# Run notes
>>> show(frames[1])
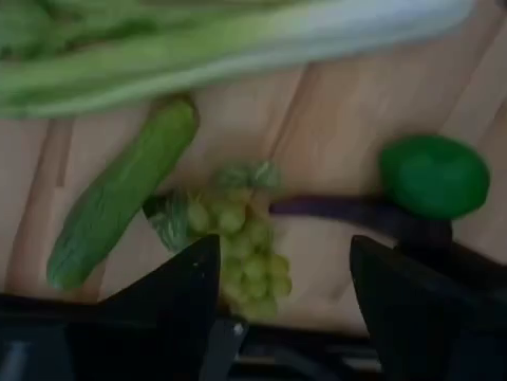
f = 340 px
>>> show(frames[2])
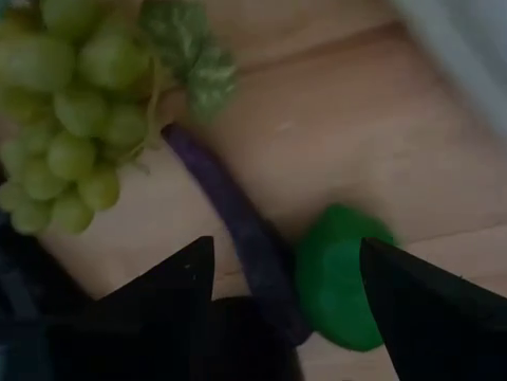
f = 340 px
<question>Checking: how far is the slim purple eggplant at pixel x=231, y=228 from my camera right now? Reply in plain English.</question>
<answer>The distance between the lens and the slim purple eggplant at pixel x=231, y=228 is 0.210 m.</answer>
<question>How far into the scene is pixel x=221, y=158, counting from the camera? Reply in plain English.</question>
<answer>The distance from the camera to pixel x=221, y=158 is 0.195 m.</answer>
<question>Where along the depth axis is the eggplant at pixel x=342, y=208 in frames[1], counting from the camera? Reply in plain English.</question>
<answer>Looking through the camera, the eggplant at pixel x=342, y=208 in frames[1] is about 0.291 m away.</answer>
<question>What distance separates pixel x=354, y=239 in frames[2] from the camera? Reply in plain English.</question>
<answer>Pixel x=354, y=239 in frames[2] is at a depth of 0.183 m.</answer>
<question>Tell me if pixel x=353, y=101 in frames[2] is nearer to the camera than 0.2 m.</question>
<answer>yes</answer>
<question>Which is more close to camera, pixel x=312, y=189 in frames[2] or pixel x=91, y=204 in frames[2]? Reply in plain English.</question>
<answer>The nearer to the camera, of pixel x=312, y=189 in frames[2] and pixel x=91, y=204 in frames[2], is pixel x=91, y=204 in frames[2].</answer>
